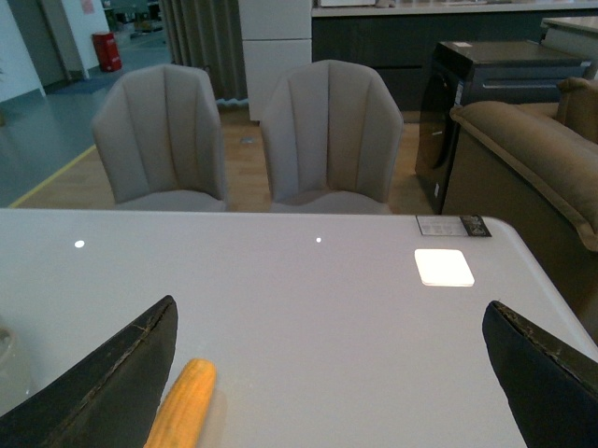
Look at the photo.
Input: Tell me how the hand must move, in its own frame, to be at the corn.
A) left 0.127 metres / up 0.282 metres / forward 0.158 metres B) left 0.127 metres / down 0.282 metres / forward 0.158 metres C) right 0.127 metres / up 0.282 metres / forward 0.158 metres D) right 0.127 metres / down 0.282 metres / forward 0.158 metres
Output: B
